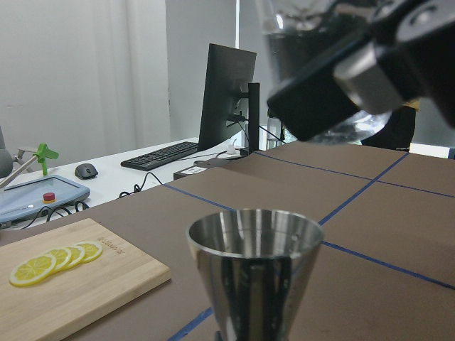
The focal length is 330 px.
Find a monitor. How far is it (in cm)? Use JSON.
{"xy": [229, 65], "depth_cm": 106.5}
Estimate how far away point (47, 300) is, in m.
0.399
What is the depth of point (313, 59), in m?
0.106
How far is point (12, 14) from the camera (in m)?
2.130
